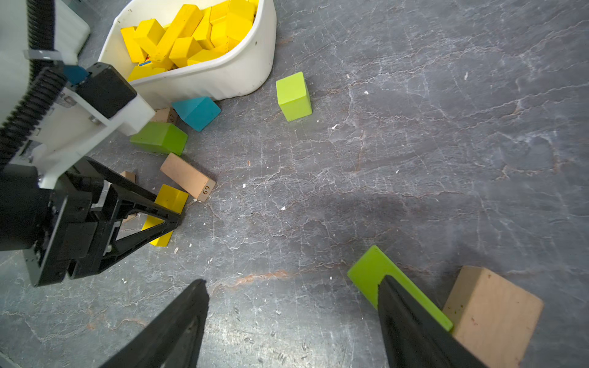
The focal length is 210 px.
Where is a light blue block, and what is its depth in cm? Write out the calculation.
Location: (199, 110)
Opposite edges: (183, 120), (207, 97)
Apparent size = √((207 − 183)² + (120 − 97)²) = 33 px
Actual size ≈ 3.9 cm
Distance from the camera = focal length × actual size ÷ apparent size = 210 × 3.9 ÷ 33 = 24.8 cm
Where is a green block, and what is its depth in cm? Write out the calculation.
Location: (291, 86)
Opposite edges: (278, 101), (308, 92)
Apparent size = √((308 − 278)² + (101 − 92)²) = 31 px
Actual size ≈ 3.2 cm
Distance from the camera = focal length × actual size ÷ apparent size = 210 × 3.2 ÷ 31 = 21.7 cm
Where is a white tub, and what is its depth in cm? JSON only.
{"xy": [232, 75], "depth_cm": 22.6}
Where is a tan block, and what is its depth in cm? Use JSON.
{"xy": [494, 312], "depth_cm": 11.8}
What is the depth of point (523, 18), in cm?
19.2
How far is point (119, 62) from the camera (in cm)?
30.5
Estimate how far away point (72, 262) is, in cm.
15.6
